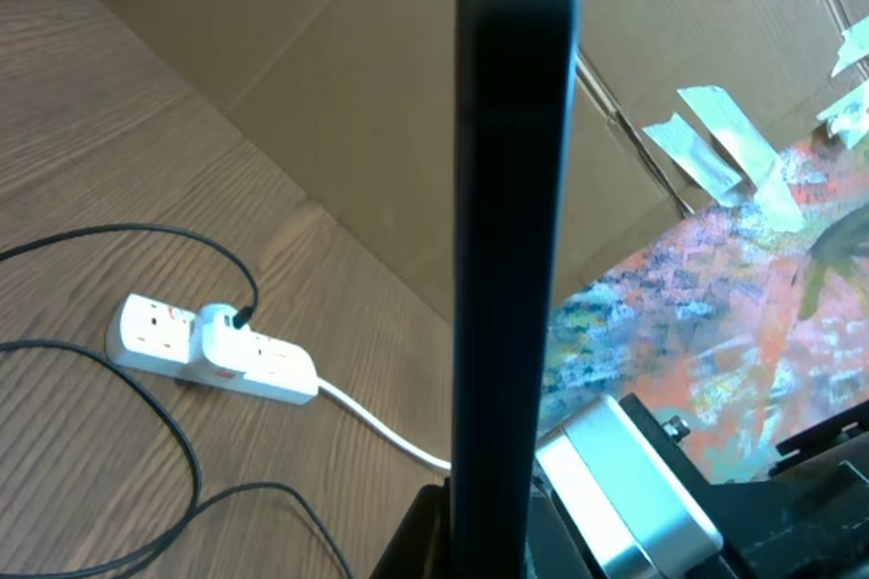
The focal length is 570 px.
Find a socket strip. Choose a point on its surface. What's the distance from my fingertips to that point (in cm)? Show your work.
Where the fingertips would meet: at (456, 514), depth ~ 9.5 cm
Socket strip: at (169, 341), depth ~ 48.4 cm
Ahead = object depth - fingertip depth = 48.4 - 9.5 = 38.9 cm
Right of the fingertips ~ -25.1 cm
Down from the fingertips ~ -1.0 cm
Total distance = sqrt(ahead**2 + right**2 + down**2) = sqrt(38.9**2 + (-25.1)**2 + (-1.0)**2) = 46.3 cm
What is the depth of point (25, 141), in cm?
51.8
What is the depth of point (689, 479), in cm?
12.0
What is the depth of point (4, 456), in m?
0.360
